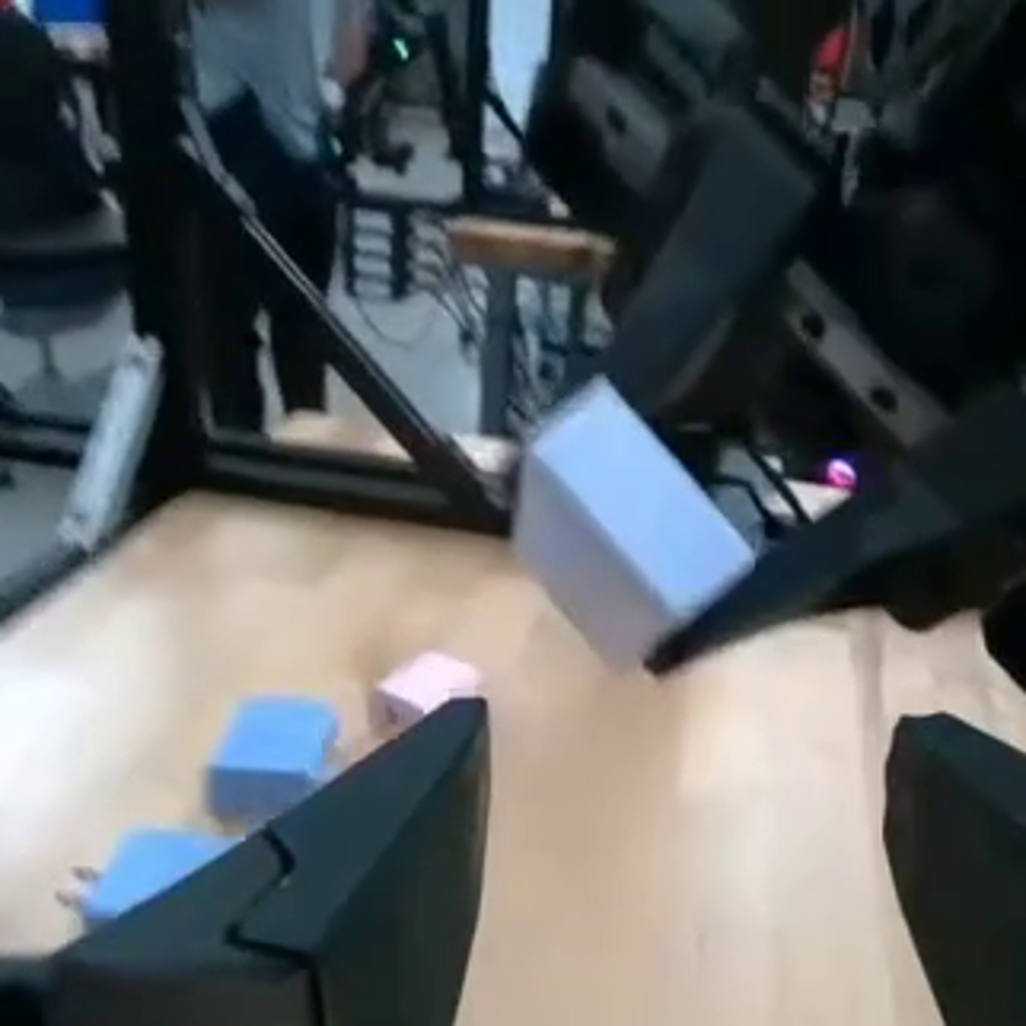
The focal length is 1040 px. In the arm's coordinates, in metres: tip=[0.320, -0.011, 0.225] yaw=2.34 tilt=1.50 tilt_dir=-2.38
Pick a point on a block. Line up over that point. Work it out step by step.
Block: pixel (635, 546)
Going straight down, the gripper lands: below the picture
Error right in the picture: about -0.006 m
Error up in the picture: about 0.043 m
Picture right, in the arm's axes = (cos(yaw), sin(yaw)) = (cos(2.34), sin(2.34)) = (-0.696, 0.718)
Picture up, in the arm's axes = (-sin(yaw), cos(yaw)) = (-0.718, -0.696)
Move = error right * picture right + error up * picture up = -0.006 * (-0.696, 0.718) + 0.043 * (-0.718, -0.696) = (-0.027, -0.034) m
Goal = tip + move = (0.320, -0.011) + (-0.027, -0.034) = (0.293, -0.045) m
Distance to move = sqrt((-0.027)^2 + (-0.034)^2) = 0.043 m
Lined up before moving (within 0.02 m)? 0.043 >= 0.02, so no
